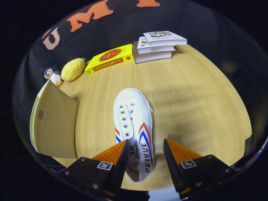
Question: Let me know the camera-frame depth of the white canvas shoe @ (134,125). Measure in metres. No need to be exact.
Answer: 0.16 m

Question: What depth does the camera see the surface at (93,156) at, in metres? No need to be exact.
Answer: 0.19 m

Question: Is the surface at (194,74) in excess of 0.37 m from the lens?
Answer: no

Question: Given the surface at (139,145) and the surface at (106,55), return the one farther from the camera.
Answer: the surface at (106,55)

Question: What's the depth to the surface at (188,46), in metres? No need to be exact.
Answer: 0.35 m

